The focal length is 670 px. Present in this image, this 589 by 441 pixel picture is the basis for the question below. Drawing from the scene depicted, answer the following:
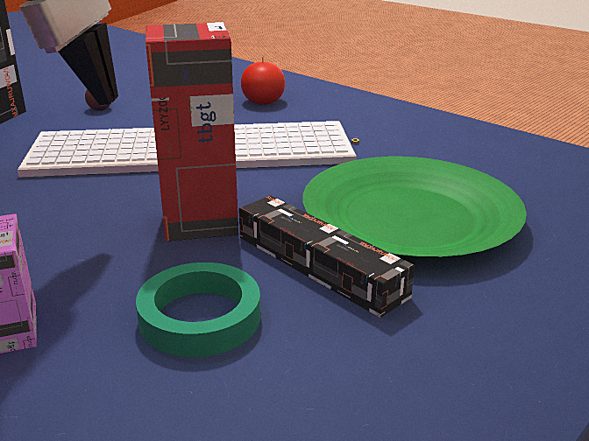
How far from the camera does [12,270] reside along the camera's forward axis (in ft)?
1.686

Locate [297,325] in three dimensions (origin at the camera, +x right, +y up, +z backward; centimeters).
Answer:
(0.3, -9.2, -58.1)

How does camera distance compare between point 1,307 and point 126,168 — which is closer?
point 1,307

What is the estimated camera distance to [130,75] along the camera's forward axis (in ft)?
4.065

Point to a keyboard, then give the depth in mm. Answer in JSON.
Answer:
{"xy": [142, 153], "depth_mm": 874}

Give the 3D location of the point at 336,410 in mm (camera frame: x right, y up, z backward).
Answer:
(31, -140, -492)

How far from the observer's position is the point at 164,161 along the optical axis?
2.172 ft

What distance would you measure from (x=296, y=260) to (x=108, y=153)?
353 millimetres

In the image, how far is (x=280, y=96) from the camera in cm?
108.6

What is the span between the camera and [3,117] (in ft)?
3.339

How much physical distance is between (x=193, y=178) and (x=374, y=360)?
0.266 metres

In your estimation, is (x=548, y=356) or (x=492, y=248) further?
(x=492, y=248)

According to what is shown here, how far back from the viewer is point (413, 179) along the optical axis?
32.40 inches

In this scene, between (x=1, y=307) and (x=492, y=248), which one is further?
(x=492, y=248)

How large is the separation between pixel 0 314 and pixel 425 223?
43.7 cm

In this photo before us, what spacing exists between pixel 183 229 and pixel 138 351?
0.183 meters

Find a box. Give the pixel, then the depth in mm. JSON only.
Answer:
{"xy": [328, 255], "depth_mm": 615}

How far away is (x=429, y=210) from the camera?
763mm

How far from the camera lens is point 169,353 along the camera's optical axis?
54.5 cm
